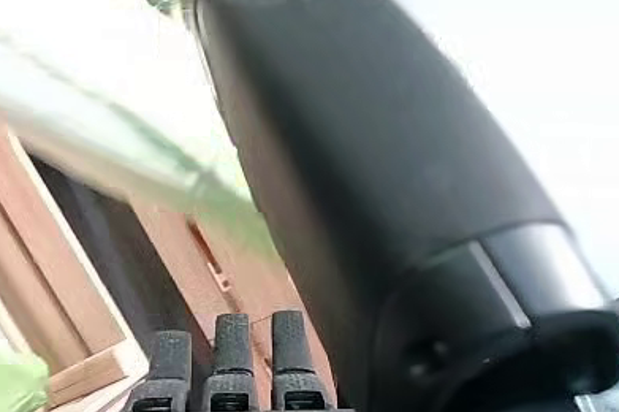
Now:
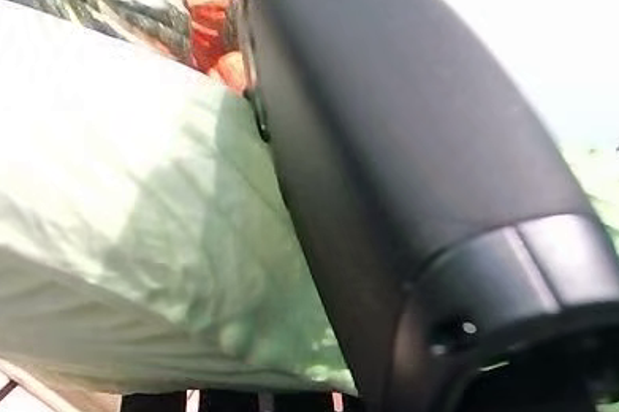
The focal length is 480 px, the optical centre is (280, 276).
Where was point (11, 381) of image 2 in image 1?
out of view
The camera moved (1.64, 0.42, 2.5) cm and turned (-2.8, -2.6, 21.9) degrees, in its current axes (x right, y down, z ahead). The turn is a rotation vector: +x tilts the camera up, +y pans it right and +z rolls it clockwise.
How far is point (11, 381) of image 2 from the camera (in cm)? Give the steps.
In image 1: out of view, so can't triangulate
Depth by eye: about 48.8 cm
